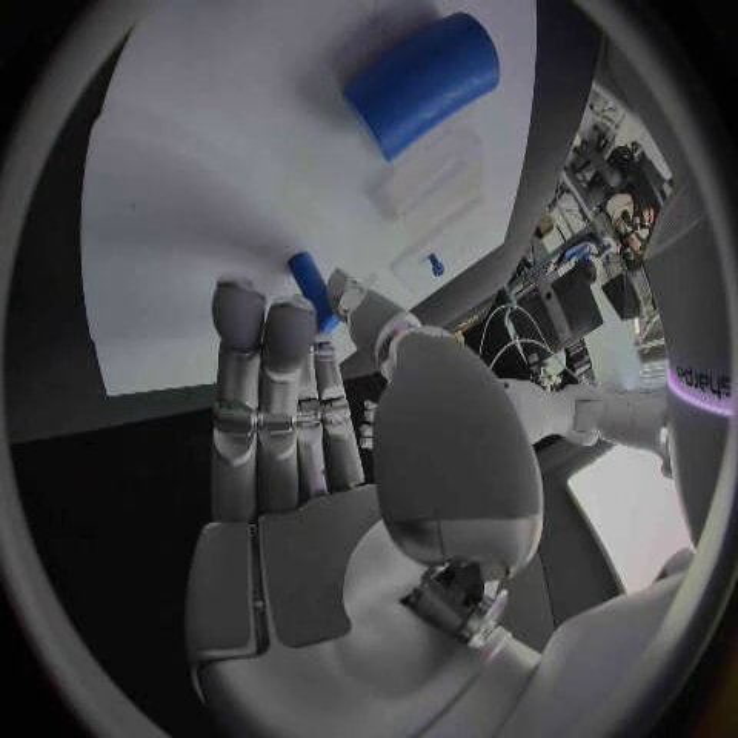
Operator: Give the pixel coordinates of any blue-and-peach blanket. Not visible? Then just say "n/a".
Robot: n/a
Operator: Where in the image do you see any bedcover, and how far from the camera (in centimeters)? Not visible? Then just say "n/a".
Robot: n/a
Operator: What's nearer the camera in this picture, the spot at (x=337, y=199) or the spot at (x=312, y=149)?
Robot: The spot at (x=312, y=149)
